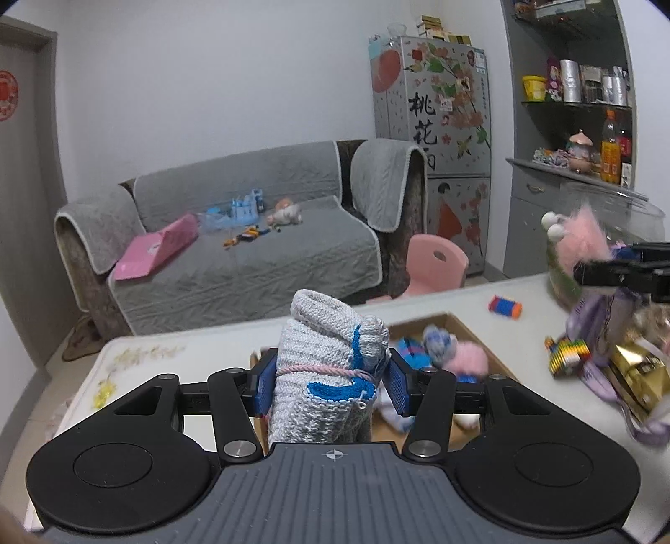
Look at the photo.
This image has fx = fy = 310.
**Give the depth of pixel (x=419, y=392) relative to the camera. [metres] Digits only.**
0.100

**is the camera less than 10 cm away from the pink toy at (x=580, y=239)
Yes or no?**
no

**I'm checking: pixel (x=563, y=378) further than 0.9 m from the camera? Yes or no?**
no

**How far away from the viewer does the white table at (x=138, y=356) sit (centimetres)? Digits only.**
51.9

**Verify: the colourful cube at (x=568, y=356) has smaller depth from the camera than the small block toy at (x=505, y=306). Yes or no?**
yes

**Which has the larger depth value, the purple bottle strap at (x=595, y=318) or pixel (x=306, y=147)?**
pixel (x=306, y=147)

